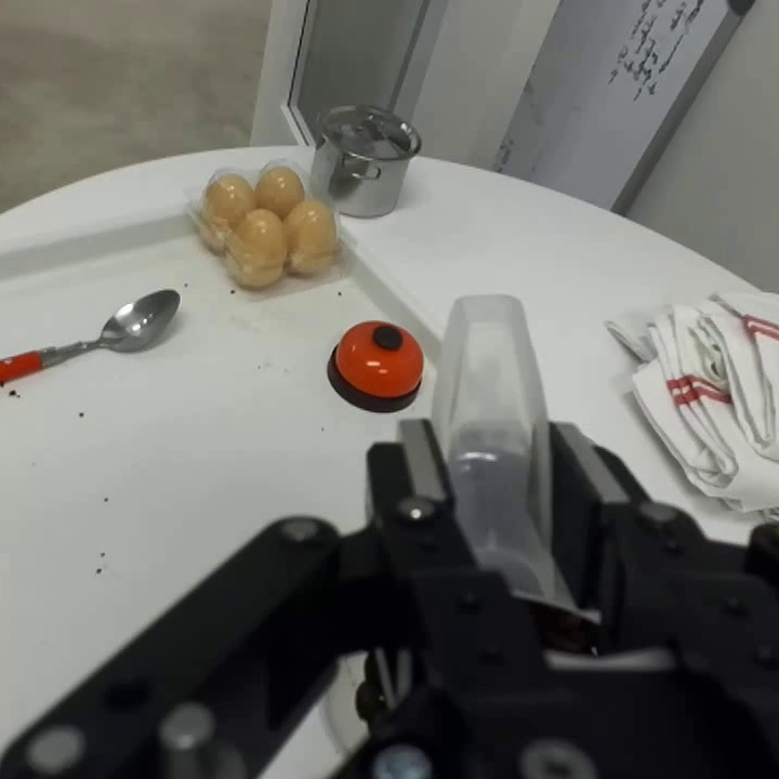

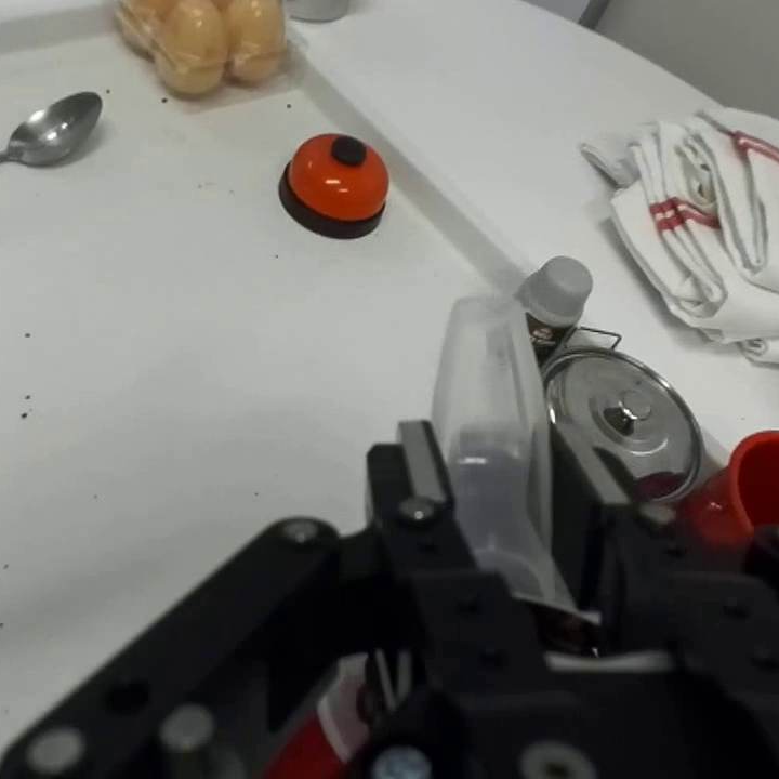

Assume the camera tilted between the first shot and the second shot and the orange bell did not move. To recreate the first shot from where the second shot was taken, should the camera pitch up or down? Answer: up
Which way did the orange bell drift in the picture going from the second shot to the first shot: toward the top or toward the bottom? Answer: toward the bottom
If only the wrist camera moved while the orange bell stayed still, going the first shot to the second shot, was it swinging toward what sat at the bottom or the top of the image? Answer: the bottom
